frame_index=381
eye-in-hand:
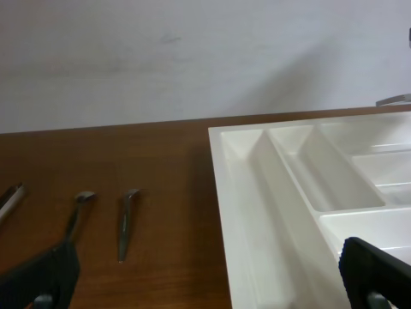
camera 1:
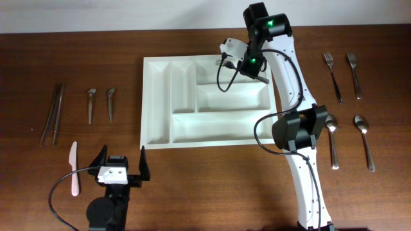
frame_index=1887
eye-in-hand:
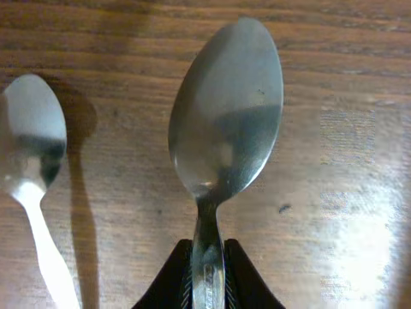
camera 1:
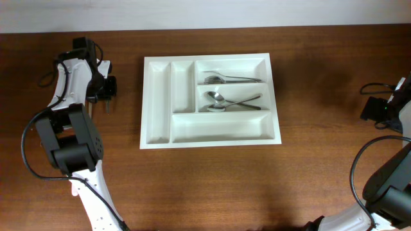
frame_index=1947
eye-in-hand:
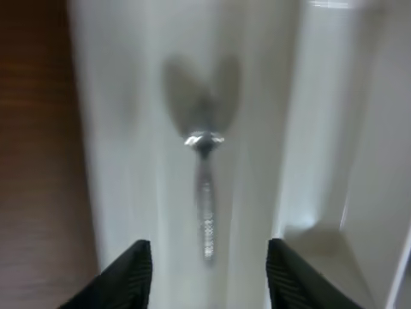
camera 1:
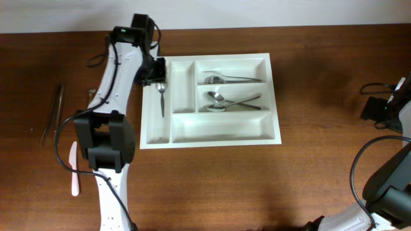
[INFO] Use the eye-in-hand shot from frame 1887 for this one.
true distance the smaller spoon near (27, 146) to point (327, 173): 10.9 cm
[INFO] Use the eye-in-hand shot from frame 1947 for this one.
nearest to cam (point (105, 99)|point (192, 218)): point (105, 99)
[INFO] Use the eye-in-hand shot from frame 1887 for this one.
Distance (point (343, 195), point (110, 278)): 10.9 cm
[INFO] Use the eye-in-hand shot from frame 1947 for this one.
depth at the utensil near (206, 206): 19.7 cm
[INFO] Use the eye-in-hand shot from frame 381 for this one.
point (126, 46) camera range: 54.4 cm
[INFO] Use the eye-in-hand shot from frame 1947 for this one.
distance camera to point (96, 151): 17.9 cm
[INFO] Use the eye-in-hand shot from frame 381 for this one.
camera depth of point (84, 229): 34.4 cm
